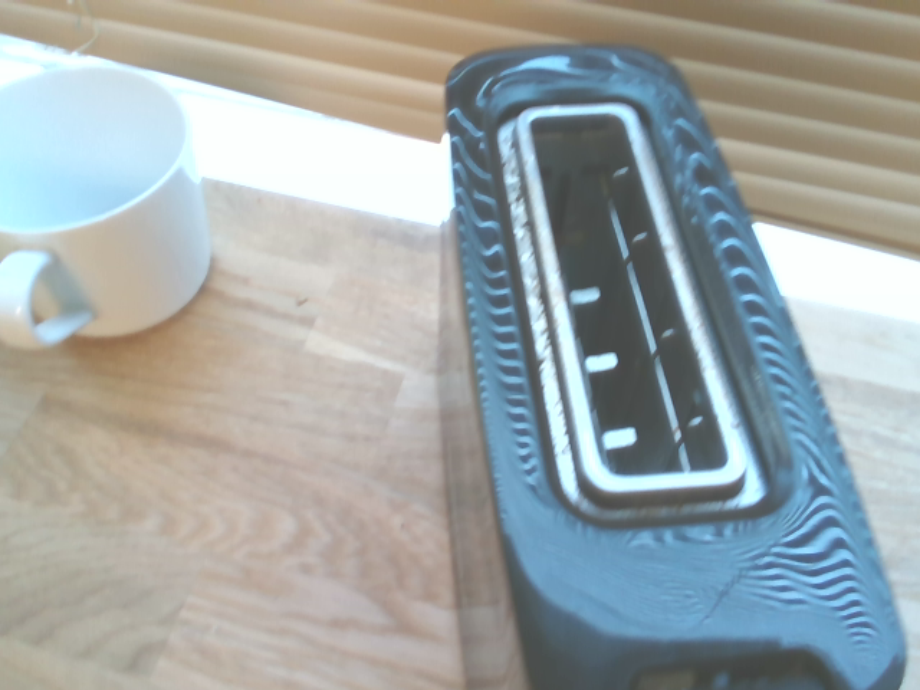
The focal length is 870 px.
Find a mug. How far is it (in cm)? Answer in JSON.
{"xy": [97, 259], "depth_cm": 37.6}
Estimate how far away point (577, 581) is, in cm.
18.9
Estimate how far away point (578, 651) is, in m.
0.18
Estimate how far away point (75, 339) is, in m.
0.43
